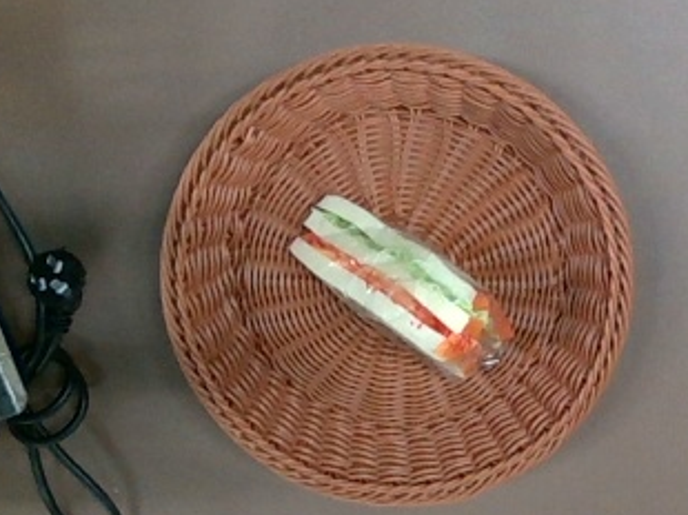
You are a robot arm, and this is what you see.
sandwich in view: yes
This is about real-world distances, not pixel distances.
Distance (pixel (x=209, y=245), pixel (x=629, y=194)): 27.5 centimetres
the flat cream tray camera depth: not visible
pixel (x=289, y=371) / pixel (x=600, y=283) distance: 21.7 centimetres
